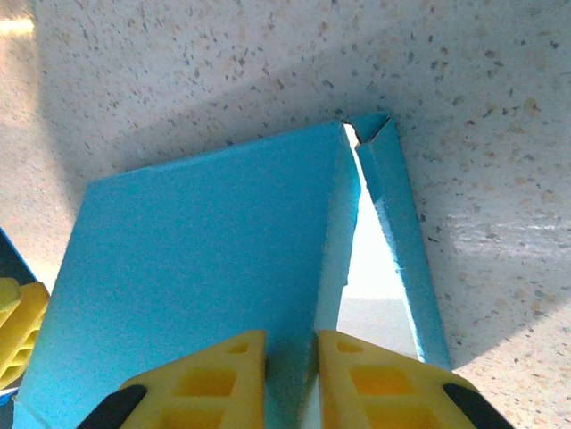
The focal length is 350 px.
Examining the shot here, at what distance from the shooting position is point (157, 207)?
0.539ft

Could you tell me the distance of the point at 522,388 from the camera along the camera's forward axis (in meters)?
0.151

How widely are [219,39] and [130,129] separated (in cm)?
9.9

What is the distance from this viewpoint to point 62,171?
1.003 feet

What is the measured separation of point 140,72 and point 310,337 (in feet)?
0.553

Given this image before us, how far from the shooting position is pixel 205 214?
0.454ft

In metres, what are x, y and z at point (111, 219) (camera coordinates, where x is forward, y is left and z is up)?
(0.191, 0.097, -0.001)

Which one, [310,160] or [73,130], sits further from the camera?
[73,130]

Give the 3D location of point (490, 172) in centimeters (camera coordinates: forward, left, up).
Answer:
(11.6, -6.8, 1.5)

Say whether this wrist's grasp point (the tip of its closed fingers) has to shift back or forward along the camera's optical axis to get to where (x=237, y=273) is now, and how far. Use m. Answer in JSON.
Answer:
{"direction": "forward", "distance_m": 0.024}

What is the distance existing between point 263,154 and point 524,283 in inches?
4.23

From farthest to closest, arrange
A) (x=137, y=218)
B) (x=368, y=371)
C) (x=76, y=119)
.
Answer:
(x=76, y=119) → (x=137, y=218) → (x=368, y=371)

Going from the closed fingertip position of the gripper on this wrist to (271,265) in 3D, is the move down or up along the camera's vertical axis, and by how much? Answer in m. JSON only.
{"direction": "up", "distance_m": 0.020}

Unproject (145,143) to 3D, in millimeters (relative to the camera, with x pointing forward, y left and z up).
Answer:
(215, 87, 46)

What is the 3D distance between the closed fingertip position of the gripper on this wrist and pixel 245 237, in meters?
0.042

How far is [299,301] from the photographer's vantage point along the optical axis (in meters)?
0.098

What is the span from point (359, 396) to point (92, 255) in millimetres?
176

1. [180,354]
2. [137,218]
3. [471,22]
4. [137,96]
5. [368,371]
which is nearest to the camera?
[368,371]

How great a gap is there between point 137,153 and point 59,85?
79mm

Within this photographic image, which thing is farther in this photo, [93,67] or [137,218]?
[93,67]

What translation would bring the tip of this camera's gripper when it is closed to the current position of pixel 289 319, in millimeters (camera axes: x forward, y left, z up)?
(4, 1, 6)

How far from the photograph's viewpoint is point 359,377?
0.071 m

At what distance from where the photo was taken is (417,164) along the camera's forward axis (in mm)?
129

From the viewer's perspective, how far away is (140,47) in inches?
7.00

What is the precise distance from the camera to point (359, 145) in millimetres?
106

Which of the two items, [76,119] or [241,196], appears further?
[76,119]

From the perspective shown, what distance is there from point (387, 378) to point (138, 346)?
106 millimetres
